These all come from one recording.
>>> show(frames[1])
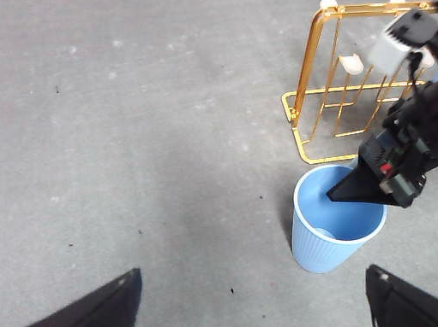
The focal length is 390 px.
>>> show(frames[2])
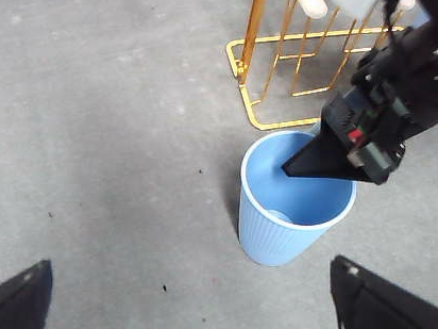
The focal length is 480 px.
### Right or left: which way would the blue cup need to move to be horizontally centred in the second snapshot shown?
left

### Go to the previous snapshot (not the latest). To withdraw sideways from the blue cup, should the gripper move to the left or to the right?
left

